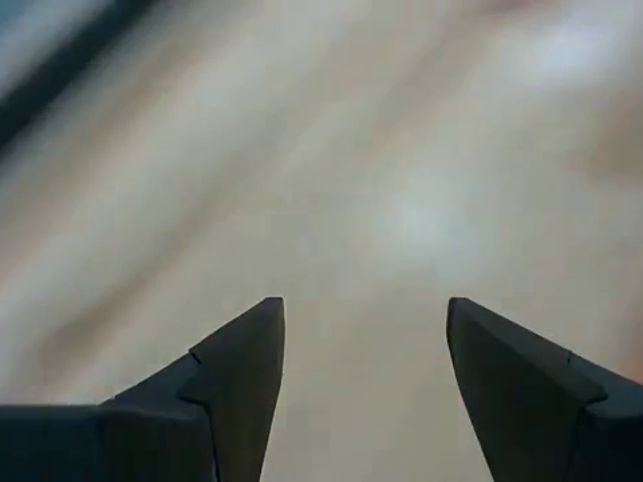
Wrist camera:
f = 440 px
How much farther from the viewer is the surface at <286, 384> than the surface at <465, 324>?
Options: 134 millimetres | 91 millimetres
134 millimetres
At what distance from the camera does the surface at <109, 271> appear?
Options: 223 millimetres | 1727 millimetres | 873 millimetres | 441 millimetres
223 millimetres
Is the separation between the surface at <517, 360> and the camera under 200 millimetres?
Options: Yes | No
Yes
Report the depth value at the surface at <389, 374>.
Options: 232 millimetres | 138 millimetres
232 millimetres
